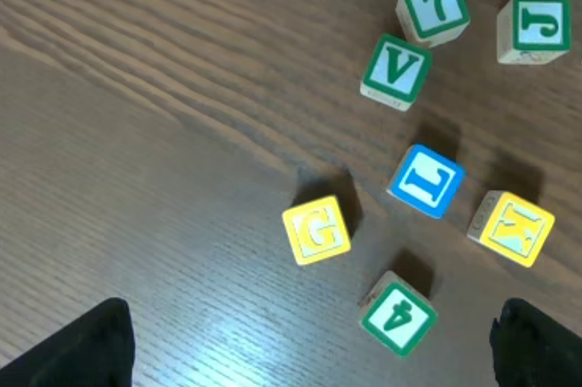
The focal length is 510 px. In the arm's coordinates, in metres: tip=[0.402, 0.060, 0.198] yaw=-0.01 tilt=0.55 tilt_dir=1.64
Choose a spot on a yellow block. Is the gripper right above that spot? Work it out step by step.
Yellow block: pixel (313, 219)
Where the gripper would land: (321, 242)
Error right in the picture ~ -0.004 m
Error up in the picture ~ 0.012 m
Picture right, in the arm's axes = (cos(yaw), sin(yaw)) = (cos(-0.01), sin(-0.01)) = (1.000, -0.010)
Picture up, in the arm's axes = (-sin(yaw), cos(yaw)) = (0.010, 1.000)
Move = error right * picture right + error up * picture up = -0.004 * (1.000, -0.010) + 0.012 * (0.010, 1.000) = (-0.004, 0.012) m
Target = tip + move = (0.402, 0.060) + (-0.004, 0.012) = (0.398, 0.072) m
Distance to move = sqrt((-0.004)**2 + 0.012**2) = 0.013 m
Lined up (within 0.02 m)? 0.013 < 0.02, so yes
